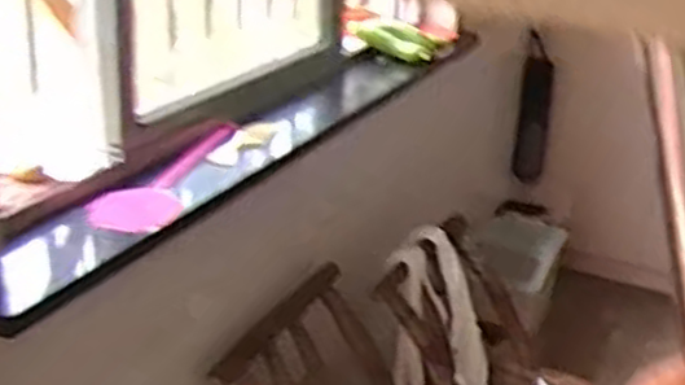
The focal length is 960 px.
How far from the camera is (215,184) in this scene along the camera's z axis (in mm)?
1547

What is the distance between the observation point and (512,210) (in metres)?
2.803

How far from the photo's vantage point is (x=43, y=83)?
155.6cm

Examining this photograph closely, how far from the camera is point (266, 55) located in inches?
76.18

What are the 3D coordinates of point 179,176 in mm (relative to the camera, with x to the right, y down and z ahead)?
(-240, -22, 1466)

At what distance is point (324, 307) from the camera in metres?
1.659

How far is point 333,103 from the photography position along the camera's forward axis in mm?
1903

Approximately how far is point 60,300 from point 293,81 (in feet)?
2.744

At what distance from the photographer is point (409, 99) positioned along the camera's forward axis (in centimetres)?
198.4

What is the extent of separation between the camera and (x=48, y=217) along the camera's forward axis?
1283 millimetres

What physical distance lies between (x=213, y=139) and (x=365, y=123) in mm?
398

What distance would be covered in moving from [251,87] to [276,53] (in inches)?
8.81

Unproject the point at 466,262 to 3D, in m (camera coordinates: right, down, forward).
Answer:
(0.259, 0.146, 1.981)

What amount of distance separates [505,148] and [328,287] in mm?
1164

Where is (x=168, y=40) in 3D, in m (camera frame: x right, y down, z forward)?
(-0.302, -0.266, 1.746)

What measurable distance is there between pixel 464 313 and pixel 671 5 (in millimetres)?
1696

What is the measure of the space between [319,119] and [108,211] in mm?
617

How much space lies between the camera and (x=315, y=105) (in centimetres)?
186.8
